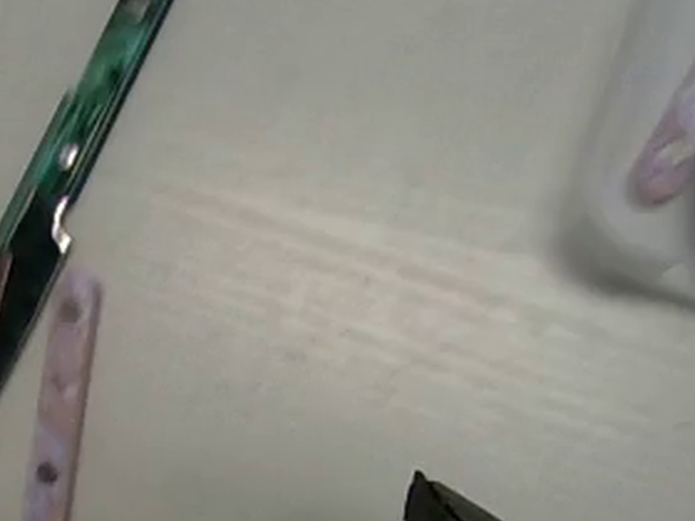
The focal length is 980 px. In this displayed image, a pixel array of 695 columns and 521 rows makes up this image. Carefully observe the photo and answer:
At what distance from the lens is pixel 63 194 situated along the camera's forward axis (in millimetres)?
274

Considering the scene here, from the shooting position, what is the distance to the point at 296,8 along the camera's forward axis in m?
0.28

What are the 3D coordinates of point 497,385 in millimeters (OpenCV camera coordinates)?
(39, 33, 263)

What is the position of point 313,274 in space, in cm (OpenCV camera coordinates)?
(-0.9, 0.4, 27.0)

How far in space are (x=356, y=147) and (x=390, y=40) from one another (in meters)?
0.03

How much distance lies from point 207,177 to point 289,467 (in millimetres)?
84

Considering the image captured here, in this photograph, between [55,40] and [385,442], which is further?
[55,40]

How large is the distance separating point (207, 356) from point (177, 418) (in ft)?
0.06

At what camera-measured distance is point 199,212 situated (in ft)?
0.90

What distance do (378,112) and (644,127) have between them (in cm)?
6.8

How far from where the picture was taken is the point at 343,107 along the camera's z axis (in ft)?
0.91

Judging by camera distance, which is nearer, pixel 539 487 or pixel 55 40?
pixel 539 487

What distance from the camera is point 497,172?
0.896 ft

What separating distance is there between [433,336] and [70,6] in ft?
0.47

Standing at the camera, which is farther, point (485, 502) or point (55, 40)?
point (55, 40)

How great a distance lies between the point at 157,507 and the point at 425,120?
129 millimetres

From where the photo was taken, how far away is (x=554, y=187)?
27.2cm

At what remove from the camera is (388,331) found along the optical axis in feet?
0.88

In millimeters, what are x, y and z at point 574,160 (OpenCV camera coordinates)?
(58, -25, 273)

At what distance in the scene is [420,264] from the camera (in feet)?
0.89

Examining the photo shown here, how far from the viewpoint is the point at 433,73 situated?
0.914ft
